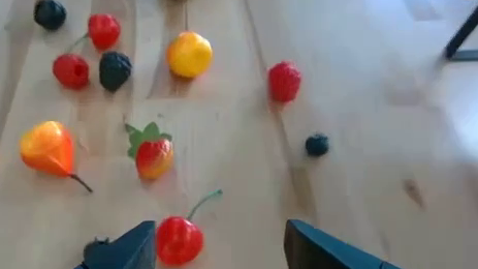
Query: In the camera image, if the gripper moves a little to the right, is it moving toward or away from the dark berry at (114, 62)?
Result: Away from.
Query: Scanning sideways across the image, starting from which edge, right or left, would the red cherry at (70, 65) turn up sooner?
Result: Left.
